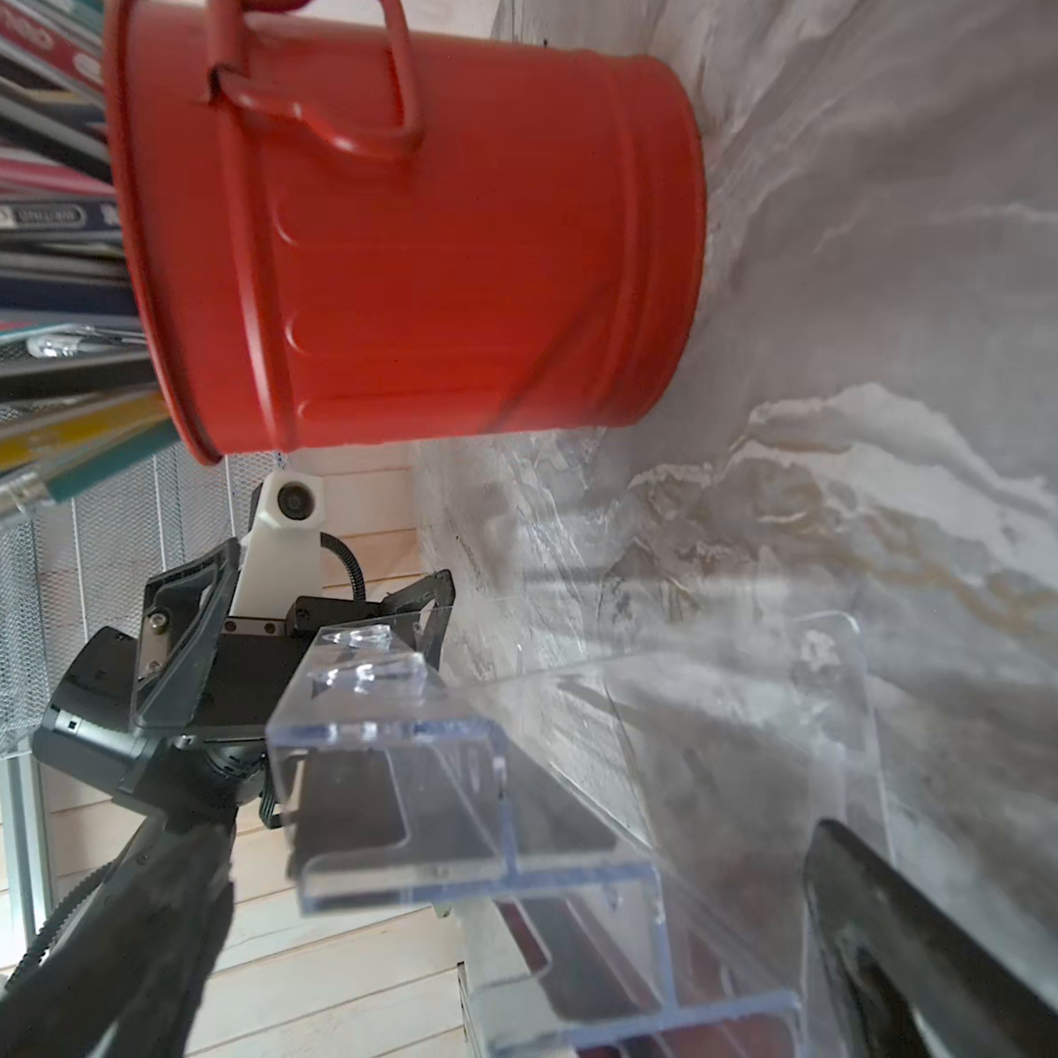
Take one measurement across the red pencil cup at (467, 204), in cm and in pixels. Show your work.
True span ≈ 11.5 cm
Endpoints: (123, 235), (705, 183)
Apparent span = √((705 - 123)² + (235 - 183)²) = 584 px
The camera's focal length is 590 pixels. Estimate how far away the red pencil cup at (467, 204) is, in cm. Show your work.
Depth = focal length · true span / apparent span = 590 · 11.5 / 584 = 11.6 cm
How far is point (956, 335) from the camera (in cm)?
8.4
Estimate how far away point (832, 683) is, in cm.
11.2
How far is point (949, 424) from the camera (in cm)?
8.6
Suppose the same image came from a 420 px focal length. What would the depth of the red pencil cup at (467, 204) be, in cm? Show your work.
Depth = focal length · true span / apparent span = 420 · 11.5 / 584 = 8.3 cm
